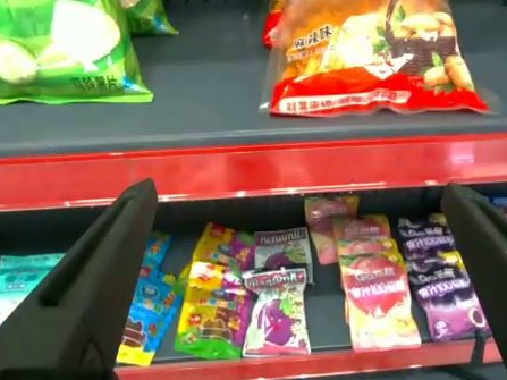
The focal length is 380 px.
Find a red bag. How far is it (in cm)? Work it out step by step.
Pixel: (372, 57)
Edge pixels: (270, 58), (463, 58)
Apparent size = 463 - 270 = 193 px
Physical size ~ 15.6 cm
Distance = focal length * physical size / apparent size = 380 * 15.6 / 193 = 30.7 cm
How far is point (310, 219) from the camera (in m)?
0.756
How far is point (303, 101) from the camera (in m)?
0.302
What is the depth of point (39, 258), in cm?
68.0
